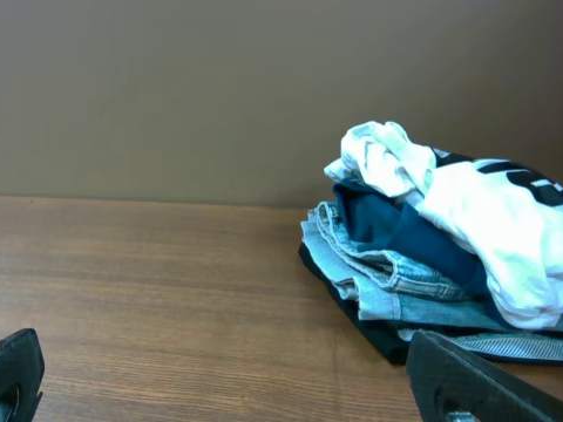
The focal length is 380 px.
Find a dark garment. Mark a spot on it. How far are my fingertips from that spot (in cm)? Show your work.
Where the fingertips would meet: at (232, 349), depth: about 9.5 cm
Dark garment: at (384, 223), depth: about 37.3 cm
Ahead = object depth - fingertip depth = 37.3 - 9.5 = 27.8 cm
Right of the fingertips: about 14.8 cm
Down from the fingertips: about -2.2 cm
Total distance = sqrt(ahead^2 + right^2 + down^2) = sqrt(27.8^2 + 14.8^2 + (-2.2)^2) = 31.6 cm
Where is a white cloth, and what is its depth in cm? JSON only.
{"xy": [540, 244], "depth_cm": 28.7}
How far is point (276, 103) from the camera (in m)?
0.57
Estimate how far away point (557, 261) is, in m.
0.28
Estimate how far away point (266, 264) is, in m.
0.48
